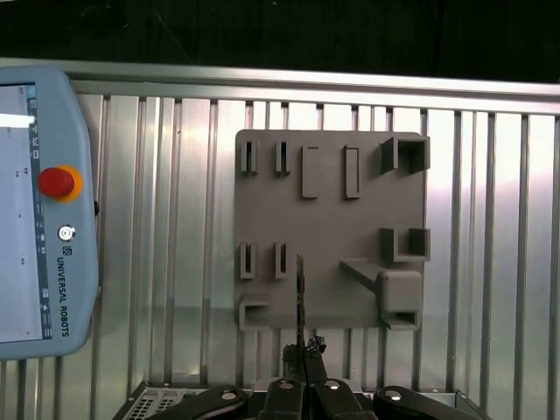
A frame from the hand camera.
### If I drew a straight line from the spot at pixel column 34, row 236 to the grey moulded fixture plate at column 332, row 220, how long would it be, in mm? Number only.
306

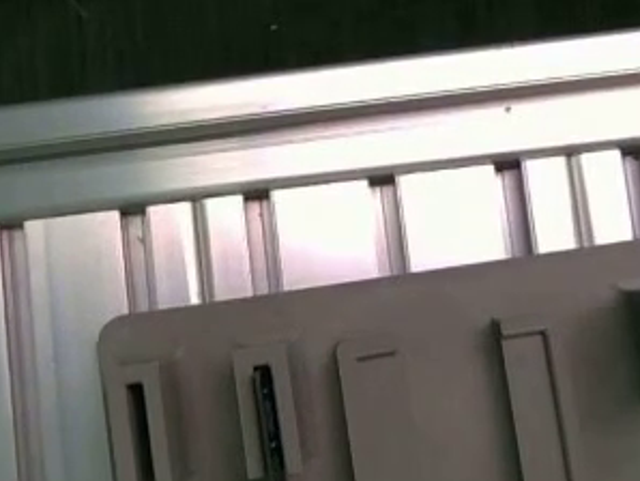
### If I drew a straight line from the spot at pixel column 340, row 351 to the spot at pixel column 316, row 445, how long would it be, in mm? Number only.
30

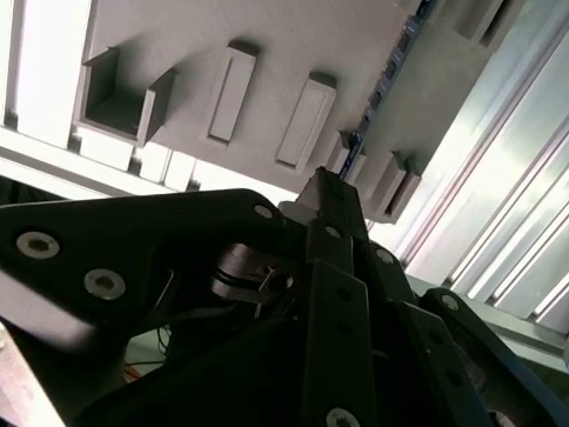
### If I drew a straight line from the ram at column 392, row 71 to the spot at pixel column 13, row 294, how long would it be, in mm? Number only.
218

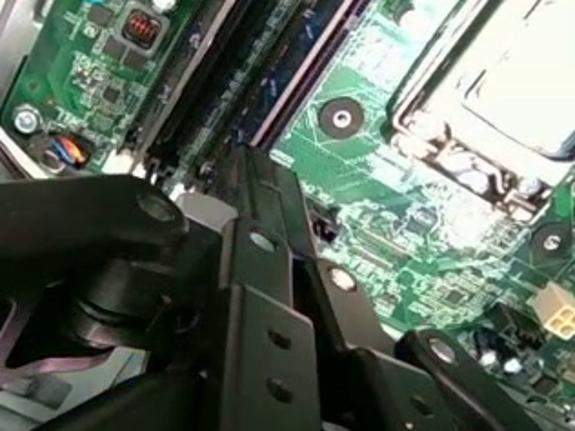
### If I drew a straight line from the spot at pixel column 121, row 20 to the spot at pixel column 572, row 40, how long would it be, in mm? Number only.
112

